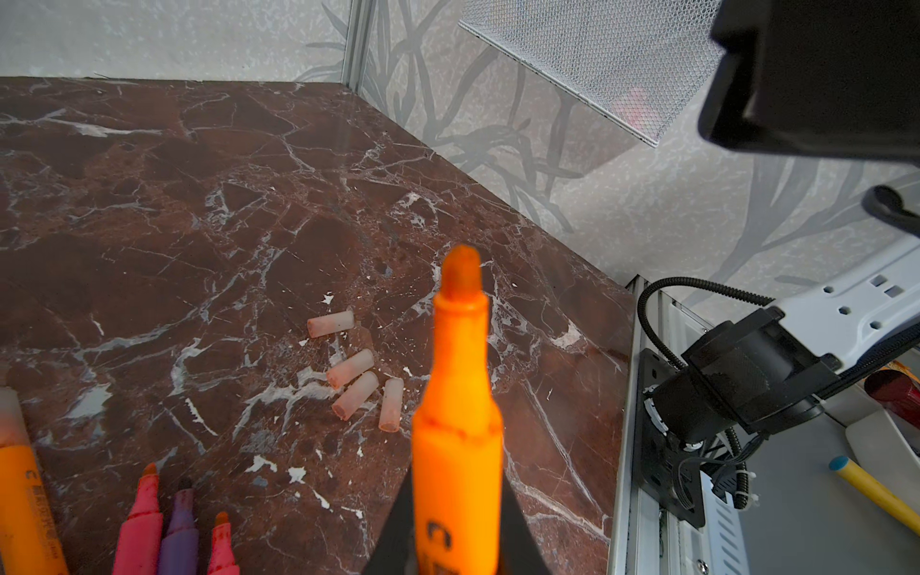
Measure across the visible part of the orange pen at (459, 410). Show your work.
Physical span ≈ 1.3 cm
Endpoints: (417, 410), (498, 410)
Apparent span = 498 − 417 = 81 px
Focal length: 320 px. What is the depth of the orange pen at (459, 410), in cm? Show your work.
Distance from the camera = focal length × physical span ÷ apparent span = 320 × 1.3 ÷ 81 = 5.1 cm
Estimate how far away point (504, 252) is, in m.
0.493
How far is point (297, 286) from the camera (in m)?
0.303
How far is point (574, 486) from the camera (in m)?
0.280
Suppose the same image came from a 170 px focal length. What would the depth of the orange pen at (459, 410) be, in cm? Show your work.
Distance from the camera = focal length × physical span ÷ apparent span = 170 × 1.3 ÷ 81 = 2.7 cm
